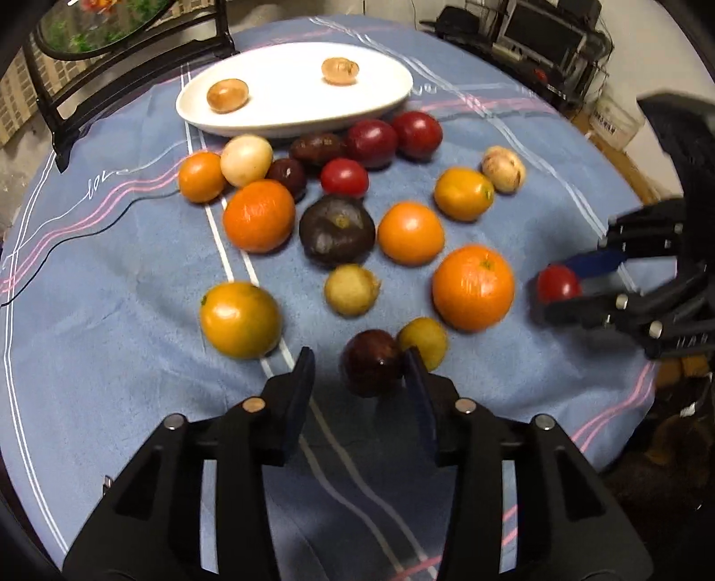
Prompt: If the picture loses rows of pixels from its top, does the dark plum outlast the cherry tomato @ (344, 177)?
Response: Yes.

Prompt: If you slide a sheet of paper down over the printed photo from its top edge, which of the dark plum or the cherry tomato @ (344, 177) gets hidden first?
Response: The cherry tomato.

